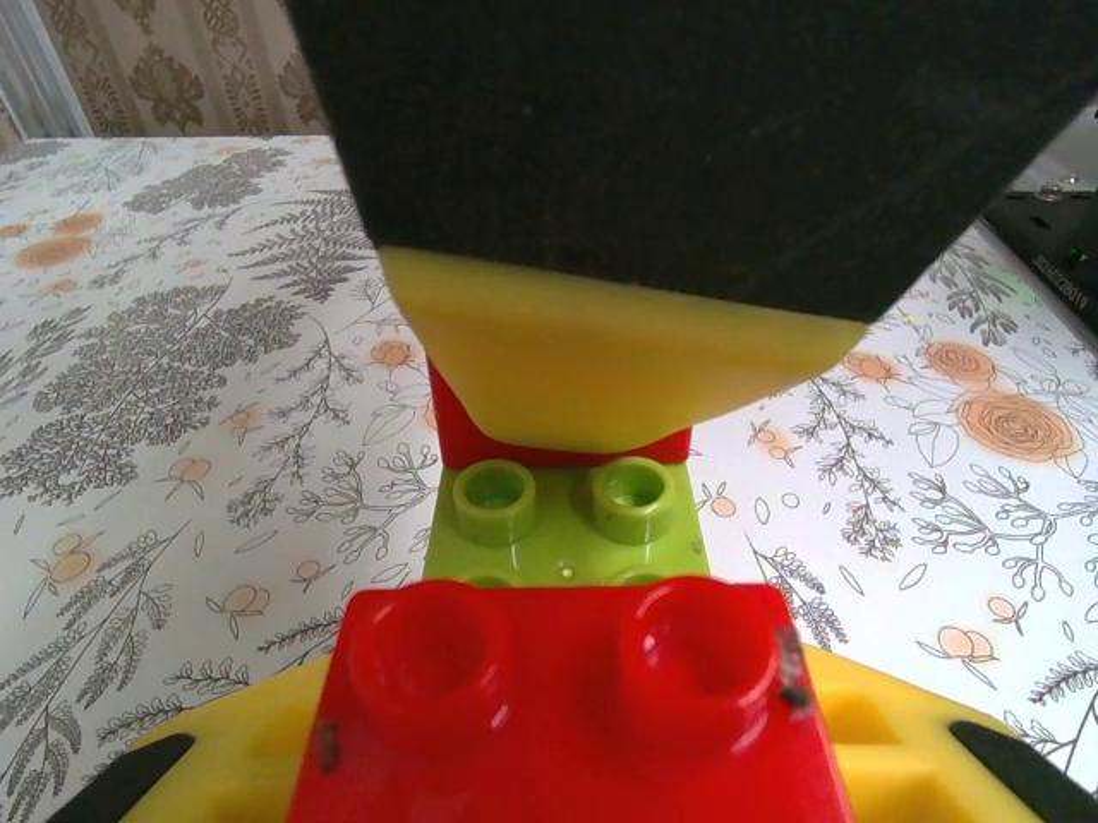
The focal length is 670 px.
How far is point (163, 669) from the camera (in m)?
0.180
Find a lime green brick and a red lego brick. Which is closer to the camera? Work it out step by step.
Lime green brick: at (611, 523), depth ≈ 7.5 cm
Red lego brick: at (639, 703), depth ≈ 4.6 cm
Compare the depths: 4.6 < 7.5
Closer to the camera: red lego brick
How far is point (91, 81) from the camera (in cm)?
60.4
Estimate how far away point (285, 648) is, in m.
0.184
